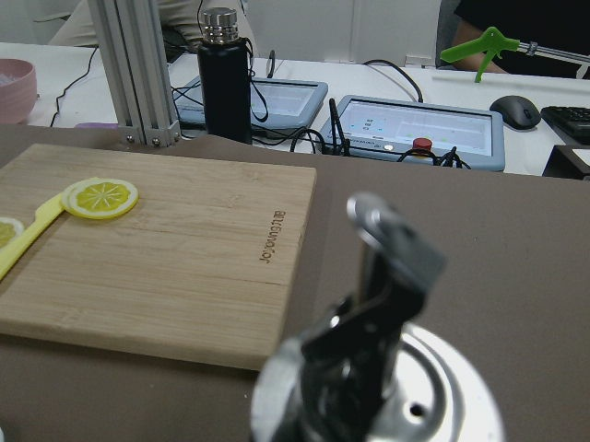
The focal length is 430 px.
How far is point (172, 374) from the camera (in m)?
0.275
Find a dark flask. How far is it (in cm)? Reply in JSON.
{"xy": [222, 52], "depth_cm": 58.6}
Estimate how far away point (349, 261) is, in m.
0.362
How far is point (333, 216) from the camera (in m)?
0.412
